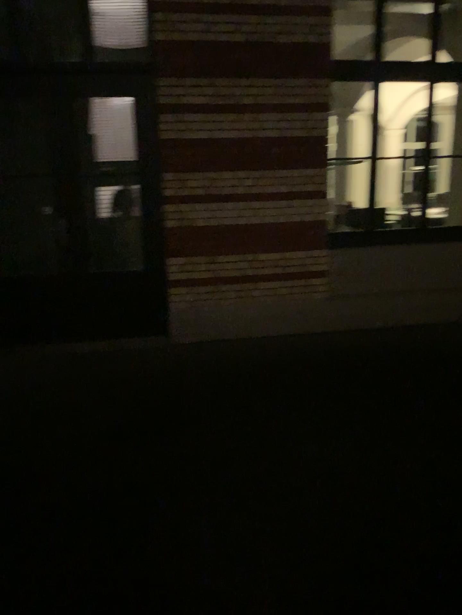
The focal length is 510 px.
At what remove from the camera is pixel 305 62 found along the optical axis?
4516 millimetres

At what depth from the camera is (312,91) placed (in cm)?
457

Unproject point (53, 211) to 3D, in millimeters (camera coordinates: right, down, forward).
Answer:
(-1624, -821, 4676)

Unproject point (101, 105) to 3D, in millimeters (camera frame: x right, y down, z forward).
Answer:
(-1147, -1738, 4535)

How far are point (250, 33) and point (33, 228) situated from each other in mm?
2588

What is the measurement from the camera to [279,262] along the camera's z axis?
4.91 m

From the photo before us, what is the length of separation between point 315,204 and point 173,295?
1.60 metres

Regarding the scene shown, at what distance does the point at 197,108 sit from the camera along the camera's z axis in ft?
14.7

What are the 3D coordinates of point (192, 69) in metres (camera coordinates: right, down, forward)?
(-0.32, -1.99, 4.39)

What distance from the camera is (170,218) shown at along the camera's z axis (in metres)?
4.68

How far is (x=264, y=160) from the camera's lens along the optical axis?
15.3 feet

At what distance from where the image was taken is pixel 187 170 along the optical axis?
459 centimetres

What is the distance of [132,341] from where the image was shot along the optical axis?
4.91m

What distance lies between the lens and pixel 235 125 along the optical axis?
14.9 ft
